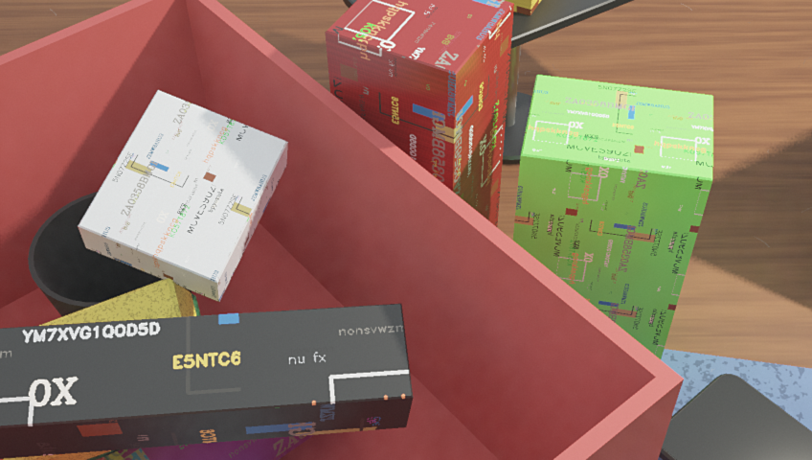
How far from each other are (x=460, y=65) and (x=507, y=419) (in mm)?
187

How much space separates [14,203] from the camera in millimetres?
606

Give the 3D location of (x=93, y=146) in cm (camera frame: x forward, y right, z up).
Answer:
(62.0, -19.3, 5.2)

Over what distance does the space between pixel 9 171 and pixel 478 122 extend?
0.914 ft

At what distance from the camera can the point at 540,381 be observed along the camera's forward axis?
0.481 metres

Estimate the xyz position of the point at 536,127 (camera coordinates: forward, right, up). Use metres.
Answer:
(0.505, 0.066, 0.051)

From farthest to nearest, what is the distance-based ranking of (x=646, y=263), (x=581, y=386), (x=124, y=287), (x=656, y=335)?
(x=124, y=287) > (x=656, y=335) > (x=646, y=263) > (x=581, y=386)

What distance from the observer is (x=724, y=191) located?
715mm

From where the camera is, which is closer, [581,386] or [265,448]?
[581,386]

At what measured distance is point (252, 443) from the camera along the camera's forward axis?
1.729ft

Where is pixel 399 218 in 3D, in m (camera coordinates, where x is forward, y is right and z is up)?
(0.516, -0.003, 0.006)

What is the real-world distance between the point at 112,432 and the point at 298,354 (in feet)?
0.293

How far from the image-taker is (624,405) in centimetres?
39.2

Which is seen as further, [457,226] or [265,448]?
[265,448]

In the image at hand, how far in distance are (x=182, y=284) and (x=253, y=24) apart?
40.5cm

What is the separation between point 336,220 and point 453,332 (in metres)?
0.103

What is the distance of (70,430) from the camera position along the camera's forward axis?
17.42 inches

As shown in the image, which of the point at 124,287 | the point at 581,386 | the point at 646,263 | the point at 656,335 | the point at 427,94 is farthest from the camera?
the point at 124,287

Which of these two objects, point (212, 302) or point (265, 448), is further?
point (212, 302)

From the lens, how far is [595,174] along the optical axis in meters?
0.492

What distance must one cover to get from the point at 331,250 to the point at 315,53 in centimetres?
27.3

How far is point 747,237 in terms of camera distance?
68.4 cm

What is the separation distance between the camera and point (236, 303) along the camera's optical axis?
25.42 inches
